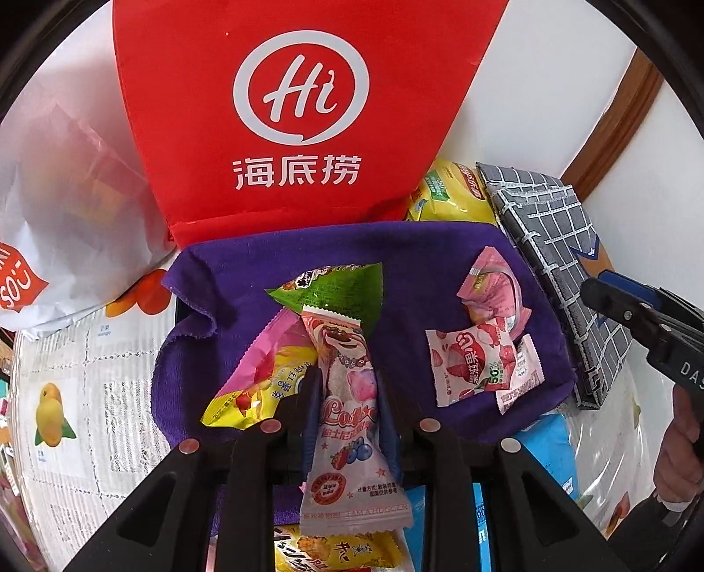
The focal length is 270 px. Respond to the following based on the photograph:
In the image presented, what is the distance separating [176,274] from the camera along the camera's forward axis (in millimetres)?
177

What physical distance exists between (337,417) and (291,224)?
0.565 feet

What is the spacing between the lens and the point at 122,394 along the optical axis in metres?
0.155

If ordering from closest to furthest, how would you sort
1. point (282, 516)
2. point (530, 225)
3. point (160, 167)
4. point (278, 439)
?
point (278, 439) → point (282, 516) → point (160, 167) → point (530, 225)

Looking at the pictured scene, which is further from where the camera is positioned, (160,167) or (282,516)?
(160,167)

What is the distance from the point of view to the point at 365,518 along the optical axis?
73 mm

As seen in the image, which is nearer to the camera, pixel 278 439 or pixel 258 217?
pixel 278 439

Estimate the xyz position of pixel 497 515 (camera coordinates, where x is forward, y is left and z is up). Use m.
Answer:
(0.047, -0.040, -0.055)

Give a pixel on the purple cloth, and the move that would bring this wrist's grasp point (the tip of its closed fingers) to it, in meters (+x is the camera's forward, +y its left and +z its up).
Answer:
[422, 263], offset (0.127, -0.074, 0.076)

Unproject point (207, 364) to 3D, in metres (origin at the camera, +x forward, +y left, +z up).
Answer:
(0.171, 0.099, -0.041)

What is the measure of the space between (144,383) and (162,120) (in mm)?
191

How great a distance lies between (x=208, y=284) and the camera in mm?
201

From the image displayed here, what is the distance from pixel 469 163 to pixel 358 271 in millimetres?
310

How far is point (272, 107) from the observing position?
0.417 ft

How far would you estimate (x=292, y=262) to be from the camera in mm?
227

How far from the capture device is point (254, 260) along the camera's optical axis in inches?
8.47

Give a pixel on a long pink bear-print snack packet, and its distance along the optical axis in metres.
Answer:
(347,422), 0.098 metres

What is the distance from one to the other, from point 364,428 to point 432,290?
17.8 centimetres

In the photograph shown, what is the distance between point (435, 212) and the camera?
26.4 cm
